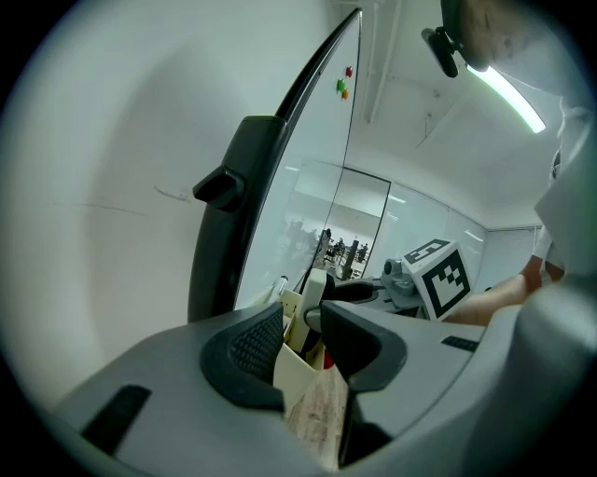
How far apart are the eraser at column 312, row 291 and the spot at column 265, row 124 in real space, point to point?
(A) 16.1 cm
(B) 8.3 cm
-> (A)
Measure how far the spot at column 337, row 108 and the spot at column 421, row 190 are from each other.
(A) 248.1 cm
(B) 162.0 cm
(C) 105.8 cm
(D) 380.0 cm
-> (A)
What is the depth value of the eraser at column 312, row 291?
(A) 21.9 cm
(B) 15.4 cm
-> (B)
